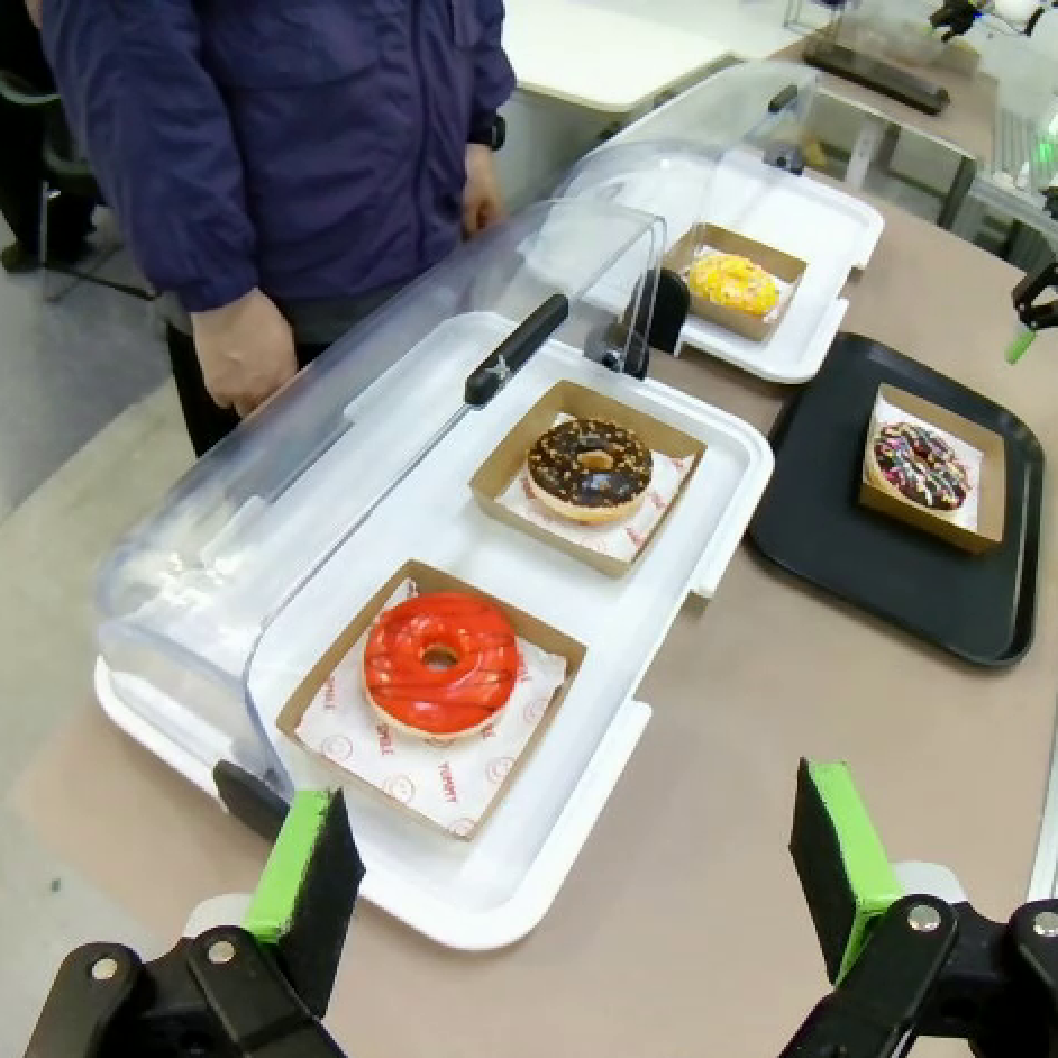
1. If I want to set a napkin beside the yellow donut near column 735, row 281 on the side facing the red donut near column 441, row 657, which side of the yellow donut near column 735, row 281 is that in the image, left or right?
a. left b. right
a.
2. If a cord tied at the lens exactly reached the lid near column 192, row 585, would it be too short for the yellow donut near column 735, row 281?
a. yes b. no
a.
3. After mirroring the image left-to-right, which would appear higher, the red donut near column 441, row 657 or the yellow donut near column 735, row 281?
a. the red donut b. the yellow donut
b.
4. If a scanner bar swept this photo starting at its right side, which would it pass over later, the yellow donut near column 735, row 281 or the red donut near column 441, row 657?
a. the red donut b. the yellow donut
a.
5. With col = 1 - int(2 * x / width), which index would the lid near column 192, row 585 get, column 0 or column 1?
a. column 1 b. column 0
a.
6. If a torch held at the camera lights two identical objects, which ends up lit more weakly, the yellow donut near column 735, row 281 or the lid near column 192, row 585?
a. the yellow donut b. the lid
a.
